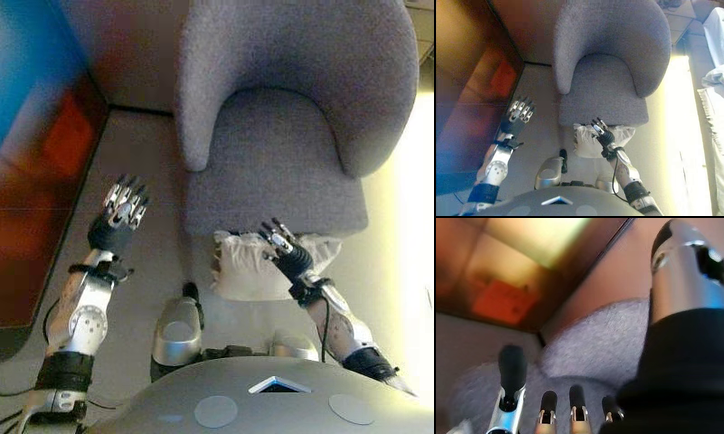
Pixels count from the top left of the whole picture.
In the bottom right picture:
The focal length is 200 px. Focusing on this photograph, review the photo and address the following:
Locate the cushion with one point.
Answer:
(600,341)

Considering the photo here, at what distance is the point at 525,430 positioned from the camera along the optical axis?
13.34 inches

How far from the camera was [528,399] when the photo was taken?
400mm

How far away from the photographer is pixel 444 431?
601 mm

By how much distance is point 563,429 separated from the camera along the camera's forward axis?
398mm

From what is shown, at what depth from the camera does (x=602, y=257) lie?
118.2 centimetres

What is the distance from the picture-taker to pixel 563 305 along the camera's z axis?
129.8 cm

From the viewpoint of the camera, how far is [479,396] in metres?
0.350

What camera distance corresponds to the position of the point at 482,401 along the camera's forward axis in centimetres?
34.6
